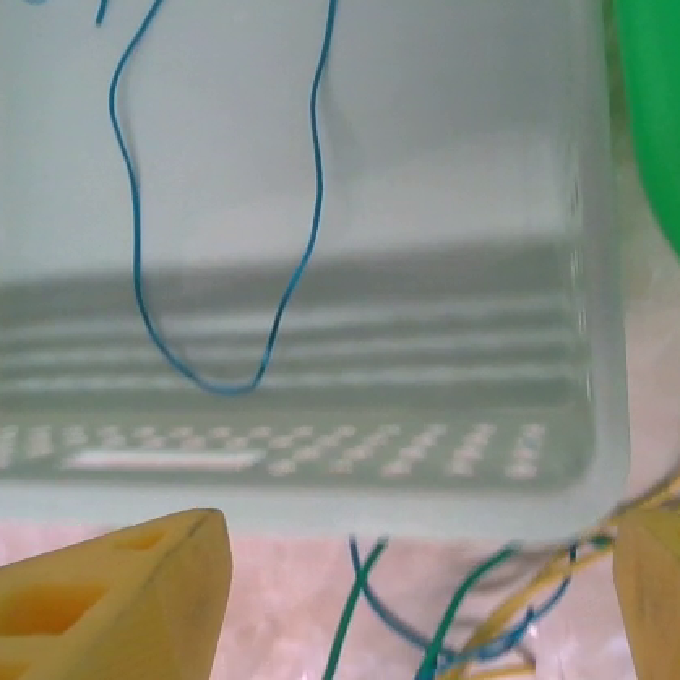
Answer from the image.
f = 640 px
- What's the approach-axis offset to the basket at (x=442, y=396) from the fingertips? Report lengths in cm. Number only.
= 11.2
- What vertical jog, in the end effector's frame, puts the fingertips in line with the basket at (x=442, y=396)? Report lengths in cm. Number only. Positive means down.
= 5.2
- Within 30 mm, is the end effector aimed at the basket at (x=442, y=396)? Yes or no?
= no
